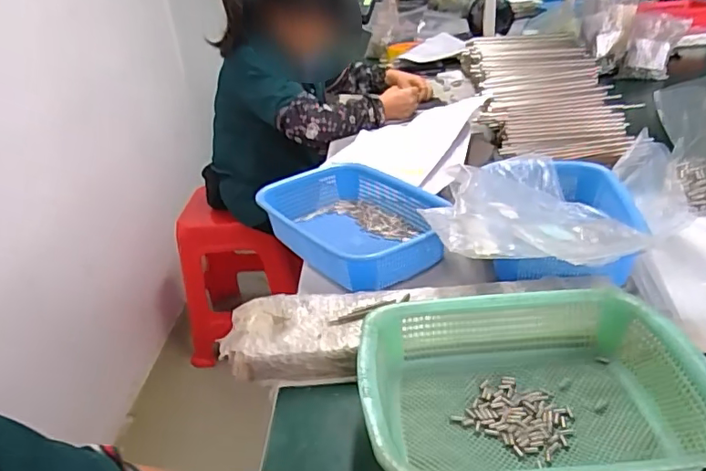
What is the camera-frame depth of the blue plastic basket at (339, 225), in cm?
81.3
